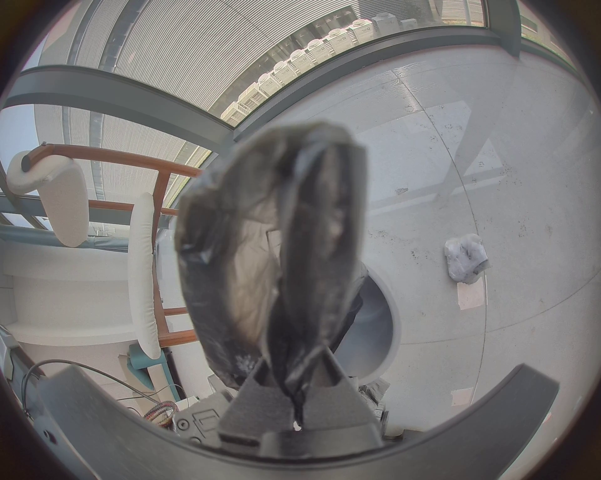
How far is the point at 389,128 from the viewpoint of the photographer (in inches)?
14.85

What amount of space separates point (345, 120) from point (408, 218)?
37.7 centimetres

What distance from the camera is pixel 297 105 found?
56.3 cm

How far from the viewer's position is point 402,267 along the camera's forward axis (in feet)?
1.182

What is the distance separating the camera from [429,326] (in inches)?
12.02

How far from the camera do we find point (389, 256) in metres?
0.381

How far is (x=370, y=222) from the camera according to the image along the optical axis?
412 mm

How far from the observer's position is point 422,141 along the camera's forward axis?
32.8cm

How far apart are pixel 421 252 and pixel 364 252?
14.9cm

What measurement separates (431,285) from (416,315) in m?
0.085

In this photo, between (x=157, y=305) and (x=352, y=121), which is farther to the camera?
(x=352, y=121)

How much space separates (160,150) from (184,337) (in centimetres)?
107.5

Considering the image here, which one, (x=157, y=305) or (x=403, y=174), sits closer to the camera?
(x=157, y=305)

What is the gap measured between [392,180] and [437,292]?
1.005ft

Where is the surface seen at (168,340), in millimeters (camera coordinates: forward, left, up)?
(223, 243, -187)

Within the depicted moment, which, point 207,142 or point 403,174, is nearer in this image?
point 403,174

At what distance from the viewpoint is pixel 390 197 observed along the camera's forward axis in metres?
0.383

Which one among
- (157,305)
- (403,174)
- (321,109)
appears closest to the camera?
(157,305)

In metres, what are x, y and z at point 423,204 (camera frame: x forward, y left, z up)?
(0.335, -0.308, 0.090)

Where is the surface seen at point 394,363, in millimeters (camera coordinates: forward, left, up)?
(339, -264, -337)

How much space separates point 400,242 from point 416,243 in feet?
0.128

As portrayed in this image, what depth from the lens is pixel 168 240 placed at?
155.0 cm

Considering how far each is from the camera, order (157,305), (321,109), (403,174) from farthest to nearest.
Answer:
(321,109), (403,174), (157,305)
